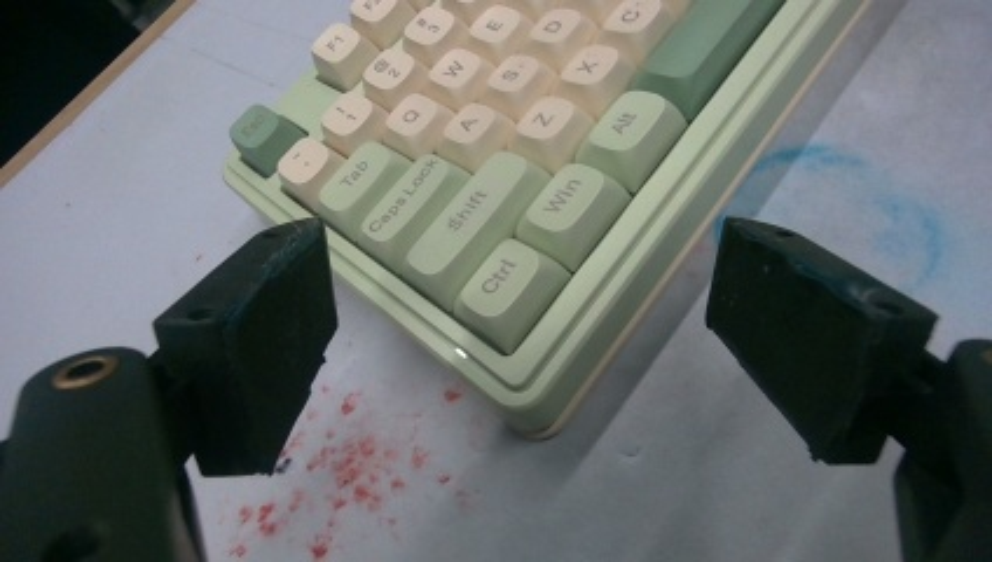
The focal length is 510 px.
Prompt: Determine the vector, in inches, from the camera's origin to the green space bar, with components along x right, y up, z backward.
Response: [1.8, 2.0, -4.6]

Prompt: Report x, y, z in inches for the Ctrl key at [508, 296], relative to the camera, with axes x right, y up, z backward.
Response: [0.1, -0.1, -4.2]

